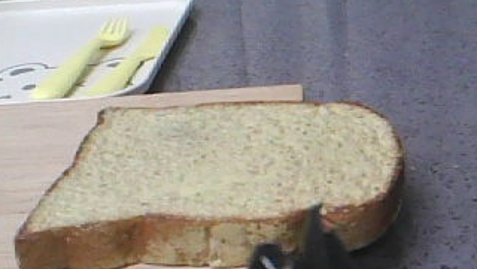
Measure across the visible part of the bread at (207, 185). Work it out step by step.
Actual span: about 14.0 cm
Edges: (43, 194), (402, 175)
Span in the image = sqrt((402 - 43)^2 + (194 - 175)^2) = 360 px
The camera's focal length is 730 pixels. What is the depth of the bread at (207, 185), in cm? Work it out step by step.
Depth = focal length * actual span / span in the image = 730 * 14.0 / 360 = 28.4 cm
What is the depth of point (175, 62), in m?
0.542
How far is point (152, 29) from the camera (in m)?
0.599
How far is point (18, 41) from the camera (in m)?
0.607
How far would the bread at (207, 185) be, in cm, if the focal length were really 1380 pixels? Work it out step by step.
Depth = focal length * actual span / span in the image = 1380 * 14.0 / 360 = 53.7 cm
